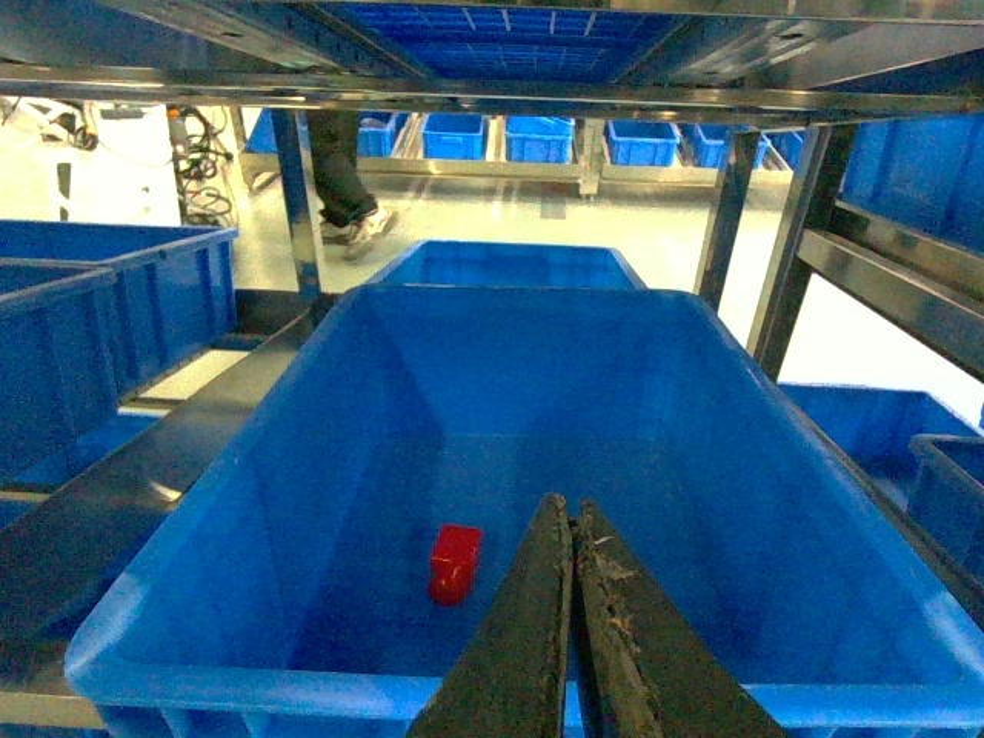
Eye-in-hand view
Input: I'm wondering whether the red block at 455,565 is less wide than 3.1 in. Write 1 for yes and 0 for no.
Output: 1
